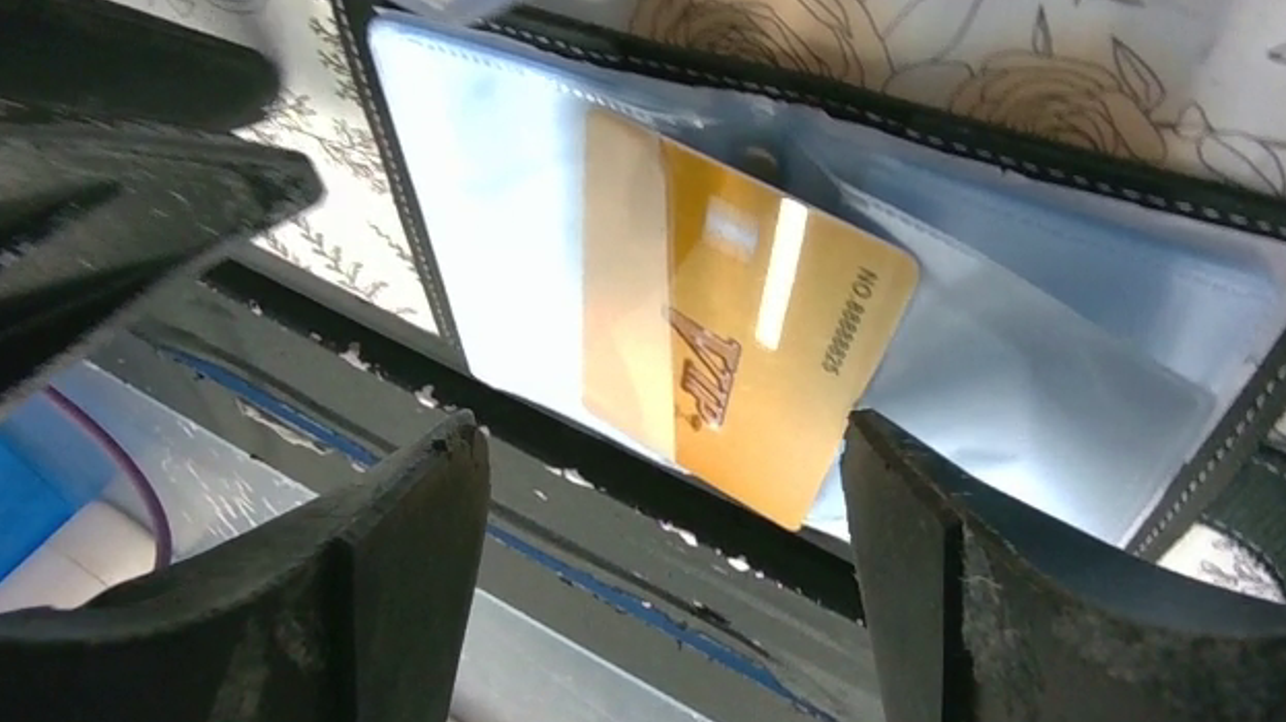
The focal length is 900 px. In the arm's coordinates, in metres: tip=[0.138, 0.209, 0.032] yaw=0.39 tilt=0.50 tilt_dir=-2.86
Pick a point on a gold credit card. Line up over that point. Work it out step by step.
Gold credit card: at (748, 296)
Going straight down, the gripper lands at: (709, 360)
Error right in the image ≈ 0.006 m
Error up in the image ≈ 0.018 m
Image right, in the arm's axes = (cos(yaw), sin(yaw)) = (cos(0.39), sin(0.39)) = (0.925, 0.380)
Image up, in the arm's axes = (-sin(yaw), cos(yaw)) = (-0.380, 0.925)
Move = error right * image right + error up * image up = 0.006 * (0.925, 0.380) + 0.018 * (-0.380, 0.925) = (-0.001, 0.019) m
New position = tip + move = (0.138, 0.209) + (-0.001, 0.019) = (0.137, 0.228) m
Distance to move = sqrt((-0.001)^2 + 0.019^2) = 0.019 m
Lined up to begin with (within 0.02 m)? 0.019 < 0.02, so yes
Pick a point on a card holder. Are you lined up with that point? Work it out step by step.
Card holder: at (1216, 277)
Going straight down, the gripper lands at: (709, 360)
Error right in the image ≈ 0.065 m
Error up in the image ≈ 0.043 m
Image right, in the arm's axes = (cos(yaw), sin(yaw)) = (cos(0.39), sin(0.39)) = (0.925, 0.380)
Image up, in the arm's axes = (-sin(yaw), cos(yaw)) = (-0.380, 0.925)
Move = error right * image right + error up * image up = 0.065 * (0.925, 0.380) + 0.043 * (-0.380, 0.925) = (0.044, 0.064) m
New position = tip + move = (0.138, 0.209) + (0.044, 0.064) = (0.182, 0.273) m
Distance to move = sqrt(0.044^2 + 0.064^2) = 0.078 m
Lined up (within 0.02 m)? 0.078 >= 0.02, so no
